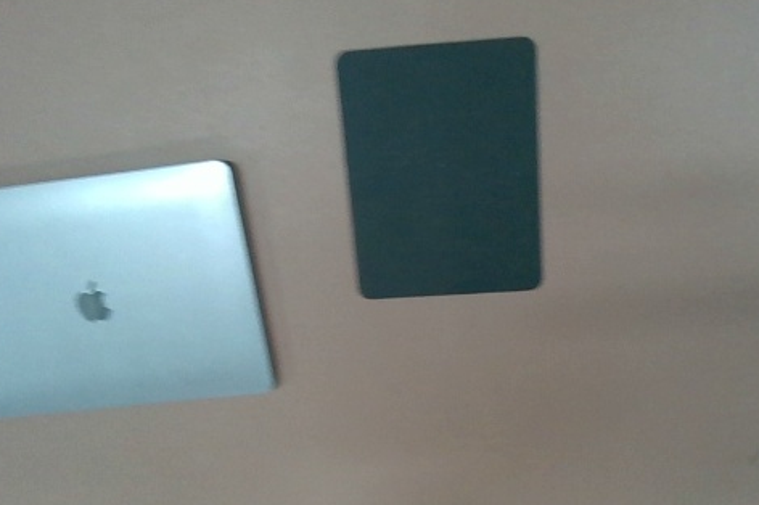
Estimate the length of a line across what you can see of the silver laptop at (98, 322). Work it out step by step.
Real size ≈ 21.2 cm
Opposite edges: (80, 179), (109, 405)
Size in the image = √((109 - 80)² + (405 - 179)²) = 228 px
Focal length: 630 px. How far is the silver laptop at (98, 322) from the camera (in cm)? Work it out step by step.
Depth = focal length · real size / size in the image = 630 · 21.2 / 228 = 58.6 cm
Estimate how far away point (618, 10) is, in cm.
49.2
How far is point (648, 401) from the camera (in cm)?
58.3
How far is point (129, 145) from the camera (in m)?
0.534
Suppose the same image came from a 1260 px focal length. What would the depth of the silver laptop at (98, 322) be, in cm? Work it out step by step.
Depth = focal length · real size / size in the image = 1260 · 21.2 / 228 = 117.2 cm
